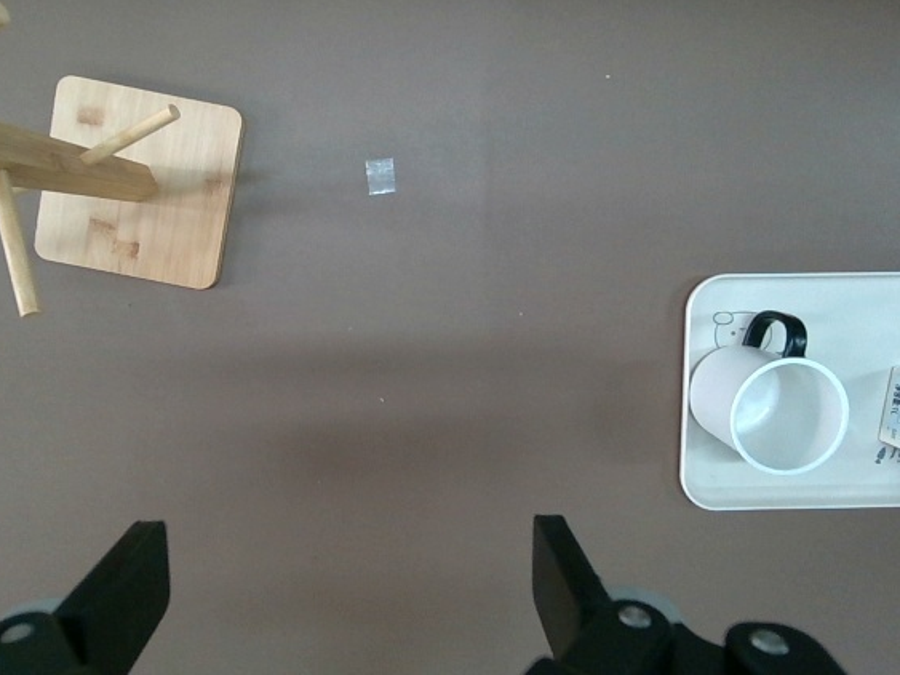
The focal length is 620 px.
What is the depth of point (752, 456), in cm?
53.7
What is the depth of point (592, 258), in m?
0.555
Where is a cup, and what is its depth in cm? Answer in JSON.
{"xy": [774, 407], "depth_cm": 57.2}
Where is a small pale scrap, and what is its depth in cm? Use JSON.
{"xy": [379, 170], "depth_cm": 54.5}
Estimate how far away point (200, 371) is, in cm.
56.1
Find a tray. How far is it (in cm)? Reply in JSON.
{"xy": [848, 311], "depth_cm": 56.2}
